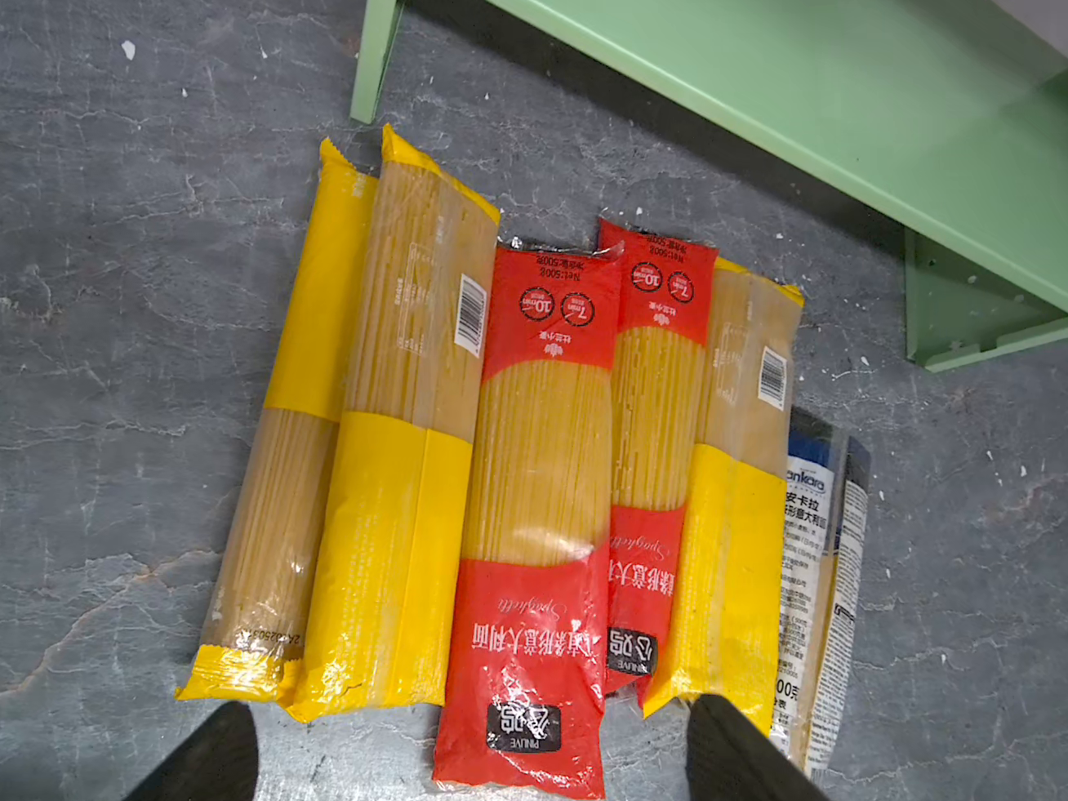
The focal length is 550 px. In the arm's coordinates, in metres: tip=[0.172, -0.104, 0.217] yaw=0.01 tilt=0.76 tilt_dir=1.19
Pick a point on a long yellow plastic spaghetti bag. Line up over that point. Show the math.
Long yellow plastic spaghetti bag: at (374, 660)
Spot straight below the gripper: (352, 636)
Gap right in the image ≈ 0.011 m
Gap up in the image ≈ -0.010 m
Image right, in the arm's axes = (cos(yaw), sin(yaw)) = (cos(0.01), sin(0.01)) = (1.000, 0.010)
Image up, in the arm's axes = (-sin(yaw), cos(yaw)) = (-0.010, 1.000)
Move = gap right * image right + gap up * image up = 0.011 * (1.000, 0.010) + (-0.010) * (-0.010, 1.000) = (0.011, -0.010) m
Target = tip + move = (0.172, -0.104) + (0.011, -0.010) = (0.183, -0.114) m
Distance to move = sqrt(0.011^2 + (-0.010)^2) = 0.015 m
Lined up before moving (within 0.02 m)? 0.015 < 0.02, so yes
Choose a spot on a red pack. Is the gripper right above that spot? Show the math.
Red pack: at (527, 649)
Spot straight below the gripper: (352, 636)
Gap right in the image ≈ 0.089 m
Gap up in the image ≈ -0.011 m
Image right, in the arm's axes = (cos(yaw), sin(yaw)) = (cos(0.01), sin(0.01)) = (1.000, 0.010)
Image up, in the arm's axes = (-sin(yaw), cos(yaw)) = (-0.010, 1.000)
Move = gap right * image right + gap up * image up = 0.089 * (1.000, 0.010) + (-0.011) * (-0.010, 1.000) = (0.089, -0.010) m
Target = tip + move = (0.172, -0.104) + (0.089, -0.010) = (0.261, -0.114) m
Distance to move = sqrt(0.089^2 + (-0.010)^2) = 0.090 m
Lined up (within 0.02 m)? 0.090 >= 0.02, so no
